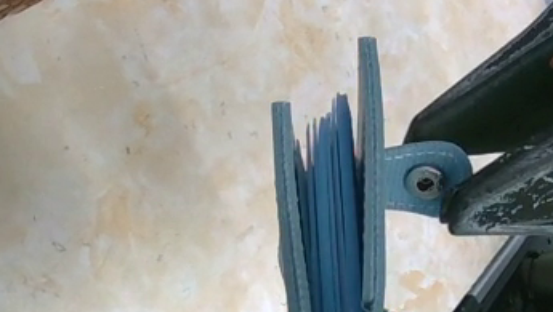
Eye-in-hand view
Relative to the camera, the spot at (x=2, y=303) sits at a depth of 10.2 inches.
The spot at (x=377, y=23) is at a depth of 18.6 inches.
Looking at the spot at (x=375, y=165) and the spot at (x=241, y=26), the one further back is the spot at (x=241, y=26).
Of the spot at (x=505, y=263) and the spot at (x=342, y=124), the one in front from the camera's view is the spot at (x=342, y=124).
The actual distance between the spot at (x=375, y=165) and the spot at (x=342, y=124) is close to 0.4 inches.
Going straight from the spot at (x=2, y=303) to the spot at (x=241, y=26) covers 7.4 inches.
